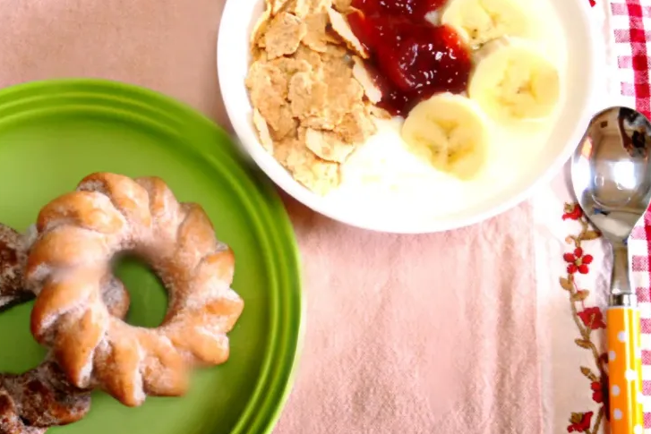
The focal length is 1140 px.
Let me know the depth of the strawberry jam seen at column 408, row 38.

44.6 cm

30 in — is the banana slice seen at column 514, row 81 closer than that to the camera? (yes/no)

yes

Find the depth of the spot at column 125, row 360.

40.3 cm

